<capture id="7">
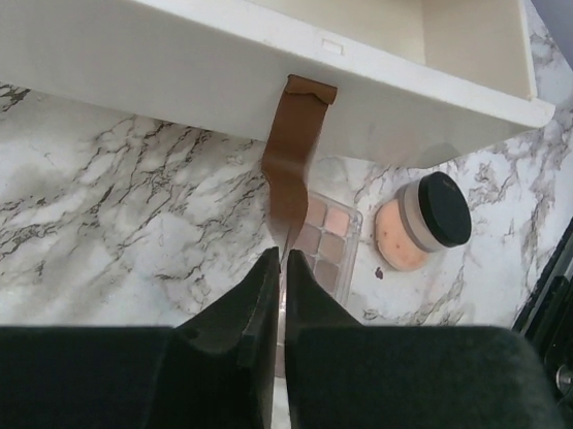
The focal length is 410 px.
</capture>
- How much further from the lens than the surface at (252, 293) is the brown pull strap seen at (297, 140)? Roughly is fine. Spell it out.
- Five centimetres.
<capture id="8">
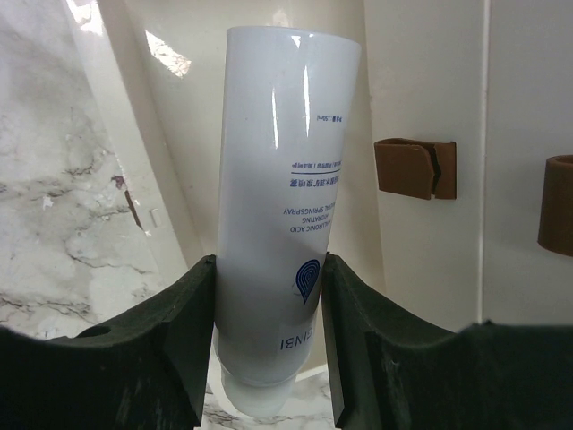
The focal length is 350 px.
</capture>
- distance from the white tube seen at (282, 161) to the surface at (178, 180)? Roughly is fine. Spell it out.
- Fifteen centimetres.
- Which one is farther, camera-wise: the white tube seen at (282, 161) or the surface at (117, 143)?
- The surface at (117, 143).
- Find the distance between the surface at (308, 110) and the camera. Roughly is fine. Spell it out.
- Ten centimetres.
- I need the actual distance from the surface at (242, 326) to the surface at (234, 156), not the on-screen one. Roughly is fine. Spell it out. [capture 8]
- Six centimetres.
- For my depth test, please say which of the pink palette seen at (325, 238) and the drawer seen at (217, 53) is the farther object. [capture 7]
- The pink palette.
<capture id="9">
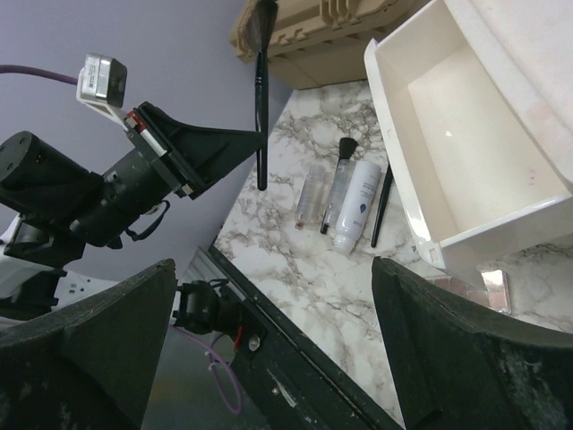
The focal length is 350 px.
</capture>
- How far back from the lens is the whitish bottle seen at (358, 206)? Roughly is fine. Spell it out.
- Fifty-seven centimetres.
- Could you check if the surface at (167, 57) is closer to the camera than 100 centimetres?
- Yes.
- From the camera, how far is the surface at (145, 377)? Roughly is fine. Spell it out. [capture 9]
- Eleven centimetres.
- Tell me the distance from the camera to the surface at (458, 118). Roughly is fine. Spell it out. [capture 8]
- Twelve centimetres.
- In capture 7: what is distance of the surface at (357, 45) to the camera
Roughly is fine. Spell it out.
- Fourteen centimetres.
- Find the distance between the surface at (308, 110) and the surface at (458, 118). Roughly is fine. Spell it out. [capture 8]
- Five centimetres.
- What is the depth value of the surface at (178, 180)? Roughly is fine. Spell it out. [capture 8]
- Twenty-four centimetres.
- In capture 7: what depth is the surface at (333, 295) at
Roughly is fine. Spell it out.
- Twenty-nine centimetres.
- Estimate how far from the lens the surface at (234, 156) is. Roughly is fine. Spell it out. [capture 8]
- Eleven centimetres.
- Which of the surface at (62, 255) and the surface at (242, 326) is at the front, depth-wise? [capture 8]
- The surface at (242, 326).
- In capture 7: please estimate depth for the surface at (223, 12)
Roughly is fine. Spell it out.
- Twelve centimetres.
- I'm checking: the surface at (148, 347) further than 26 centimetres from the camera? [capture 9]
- No.
